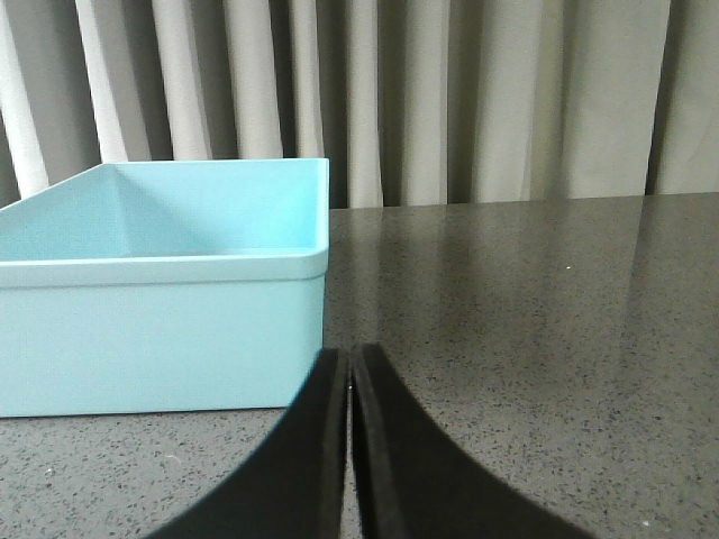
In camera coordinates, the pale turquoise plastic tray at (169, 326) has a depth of 302 mm.
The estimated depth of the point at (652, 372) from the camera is 365 mm.
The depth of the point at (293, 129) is 761 mm.
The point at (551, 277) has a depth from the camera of 522 mm.
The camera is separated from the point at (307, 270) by 293 mm.
